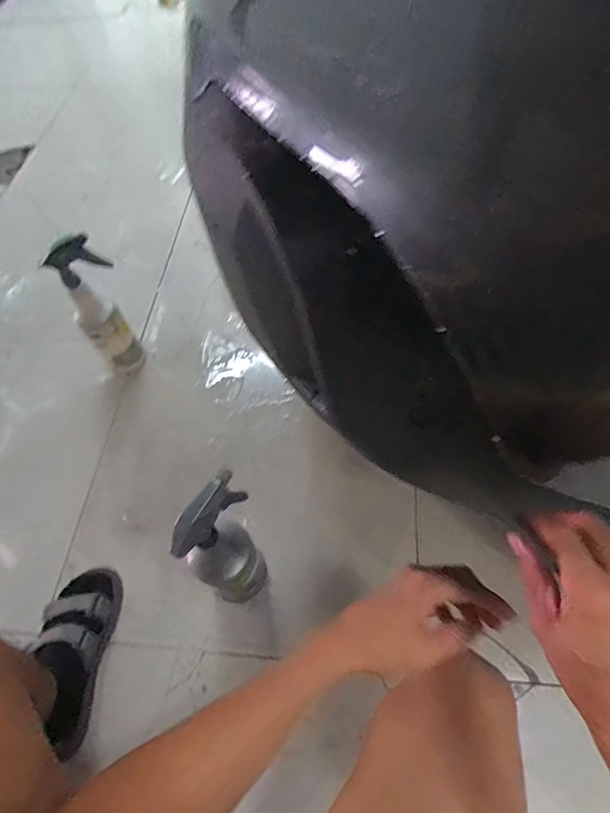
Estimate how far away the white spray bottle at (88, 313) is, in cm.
94.2
